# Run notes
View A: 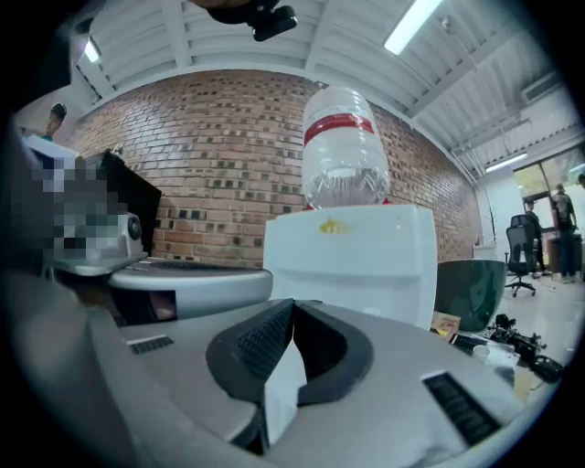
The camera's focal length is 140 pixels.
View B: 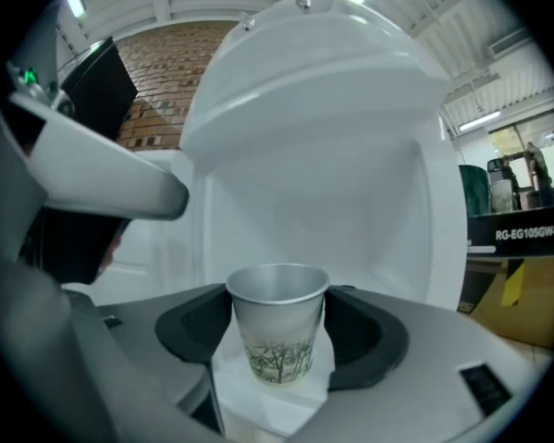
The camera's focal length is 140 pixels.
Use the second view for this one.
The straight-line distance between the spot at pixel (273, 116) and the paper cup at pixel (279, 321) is 0.166 m.
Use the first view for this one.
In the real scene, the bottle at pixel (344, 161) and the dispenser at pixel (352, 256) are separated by 0.197 m, point to point.
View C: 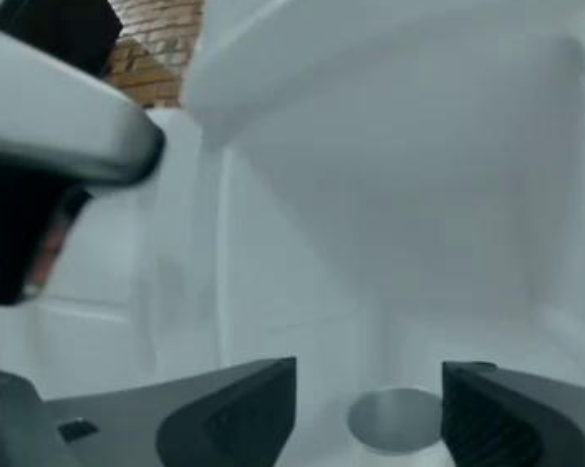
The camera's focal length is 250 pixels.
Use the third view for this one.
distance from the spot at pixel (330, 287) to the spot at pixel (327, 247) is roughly 0.046 m
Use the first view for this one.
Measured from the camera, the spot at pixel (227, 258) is 0.611 m away.
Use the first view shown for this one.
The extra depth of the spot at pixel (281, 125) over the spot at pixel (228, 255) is 0.159 m.
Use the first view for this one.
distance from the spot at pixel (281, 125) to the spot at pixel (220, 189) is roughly 0.573 m
